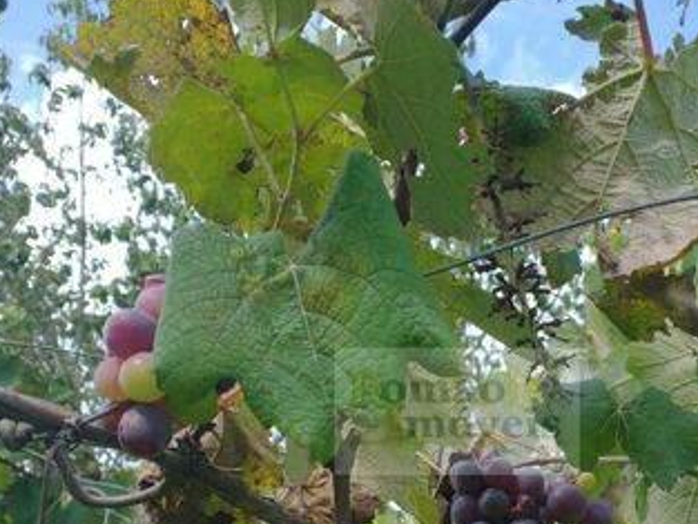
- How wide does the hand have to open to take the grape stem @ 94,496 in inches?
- 0.3 in
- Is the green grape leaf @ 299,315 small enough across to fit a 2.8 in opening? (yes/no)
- no
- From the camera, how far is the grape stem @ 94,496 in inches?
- 35.3 in
